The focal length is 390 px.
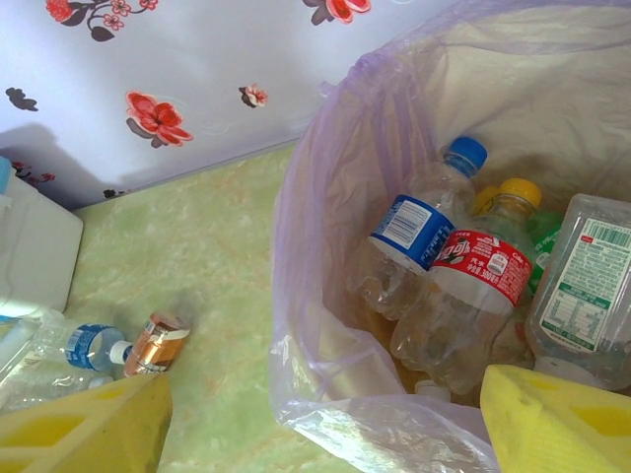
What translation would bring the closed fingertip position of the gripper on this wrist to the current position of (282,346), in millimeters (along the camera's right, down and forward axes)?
(-19, 15, 90)

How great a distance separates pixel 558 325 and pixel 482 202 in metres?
0.120

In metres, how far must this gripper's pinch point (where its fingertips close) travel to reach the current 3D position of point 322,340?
0.089

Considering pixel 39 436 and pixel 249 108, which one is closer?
pixel 39 436

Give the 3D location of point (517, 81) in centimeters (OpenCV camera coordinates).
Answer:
(13.5, -10.6, 25.8)

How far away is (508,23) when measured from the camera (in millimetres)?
226

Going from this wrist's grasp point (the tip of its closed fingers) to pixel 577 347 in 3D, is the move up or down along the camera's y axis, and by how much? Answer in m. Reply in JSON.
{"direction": "down", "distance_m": 0.026}

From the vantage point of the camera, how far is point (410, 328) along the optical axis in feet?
0.848

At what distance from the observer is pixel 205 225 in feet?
2.044

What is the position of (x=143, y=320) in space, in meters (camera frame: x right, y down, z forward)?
(-0.269, 0.129, 0.588)

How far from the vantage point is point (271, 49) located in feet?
1.632

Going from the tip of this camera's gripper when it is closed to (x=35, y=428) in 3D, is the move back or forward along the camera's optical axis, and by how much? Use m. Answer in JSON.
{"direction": "back", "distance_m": 0.023}

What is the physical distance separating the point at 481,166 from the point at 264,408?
379 millimetres

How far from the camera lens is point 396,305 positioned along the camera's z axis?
0.282 meters

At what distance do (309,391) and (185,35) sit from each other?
46.5 cm

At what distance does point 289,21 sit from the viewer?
1.527 ft

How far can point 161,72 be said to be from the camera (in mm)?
511

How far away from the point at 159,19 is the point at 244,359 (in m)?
0.435

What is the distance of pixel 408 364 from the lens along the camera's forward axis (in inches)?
10.05

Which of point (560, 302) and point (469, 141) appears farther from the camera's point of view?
point (469, 141)

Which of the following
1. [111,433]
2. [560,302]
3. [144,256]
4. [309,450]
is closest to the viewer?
[111,433]

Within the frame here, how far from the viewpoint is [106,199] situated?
0.750 meters

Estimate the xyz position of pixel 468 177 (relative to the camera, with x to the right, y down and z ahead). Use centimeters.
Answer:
(12.2, -4.8, 30.9)

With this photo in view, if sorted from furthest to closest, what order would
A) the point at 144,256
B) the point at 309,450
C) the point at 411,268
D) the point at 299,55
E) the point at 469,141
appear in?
the point at 144,256 > the point at 299,55 > the point at 309,450 > the point at 469,141 > the point at 411,268

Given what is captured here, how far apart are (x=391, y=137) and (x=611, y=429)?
23.3 cm

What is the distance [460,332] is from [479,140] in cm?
16.5

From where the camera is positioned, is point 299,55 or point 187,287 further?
point 187,287
